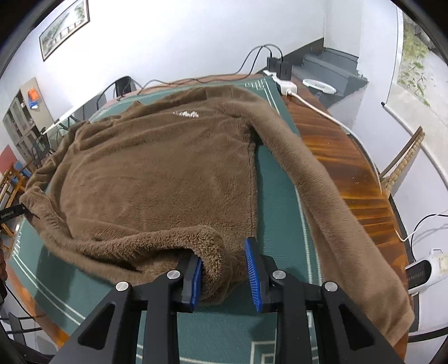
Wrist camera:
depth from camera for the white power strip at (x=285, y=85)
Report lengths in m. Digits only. 0.432
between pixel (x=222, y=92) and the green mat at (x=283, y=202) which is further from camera pixel (x=222, y=92)
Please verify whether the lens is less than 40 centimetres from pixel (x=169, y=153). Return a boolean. true
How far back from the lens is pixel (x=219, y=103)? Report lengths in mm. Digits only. 335
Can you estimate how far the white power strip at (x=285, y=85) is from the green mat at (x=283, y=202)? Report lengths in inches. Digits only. 17.0
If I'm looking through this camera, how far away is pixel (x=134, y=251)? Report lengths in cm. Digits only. 13.0
